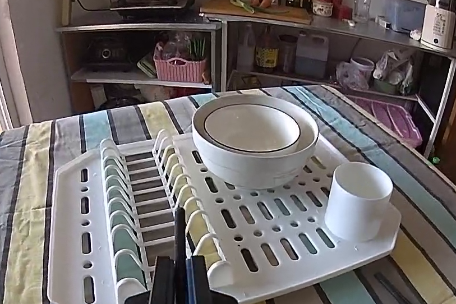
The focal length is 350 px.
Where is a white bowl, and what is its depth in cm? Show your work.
Pixel: (256, 140)
Opposite edges: (193, 140), (316, 143)
Size in the image = sqrt((316 - 193)^2 + (143 - 140)^2) = 123 px
Physical size ≈ 14.7 cm
Depth = focal length * physical size / size in the image = 350 * 14.7 / 123 = 41.8 cm
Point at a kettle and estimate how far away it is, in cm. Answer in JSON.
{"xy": [440, 21], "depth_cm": 98.1}
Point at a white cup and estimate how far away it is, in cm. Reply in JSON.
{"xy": [362, 188], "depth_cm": 34.3}
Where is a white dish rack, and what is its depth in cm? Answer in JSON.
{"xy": [265, 244], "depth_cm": 35.4}
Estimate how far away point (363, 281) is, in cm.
31.0
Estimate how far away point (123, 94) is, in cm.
176.5
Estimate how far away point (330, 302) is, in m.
0.29
